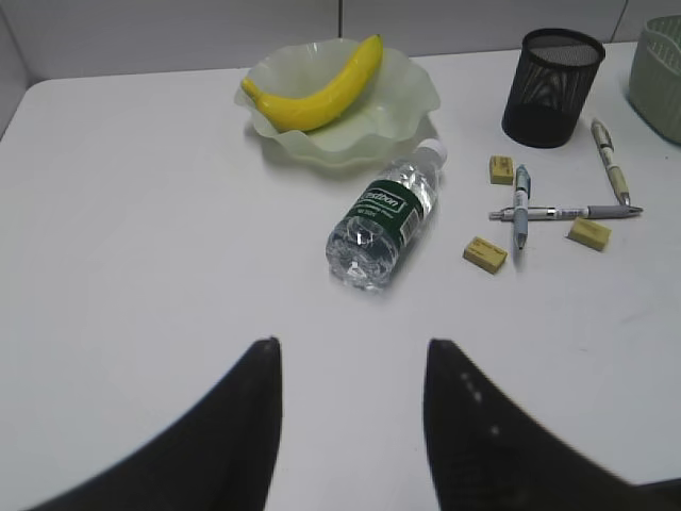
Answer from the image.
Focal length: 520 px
The span of the bottle from edge to edge is 0.056 m.
As for the banana and the blue-capped pen at 521,201, the farther away is the banana.
The bottle sits 0.417 m from the camera.
